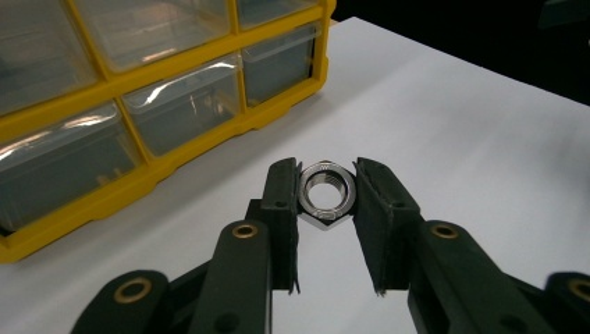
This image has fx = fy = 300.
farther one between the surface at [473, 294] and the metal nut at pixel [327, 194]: The metal nut at pixel [327, 194]
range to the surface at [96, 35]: 0.209 m
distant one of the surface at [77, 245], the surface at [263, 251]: The surface at [77, 245]
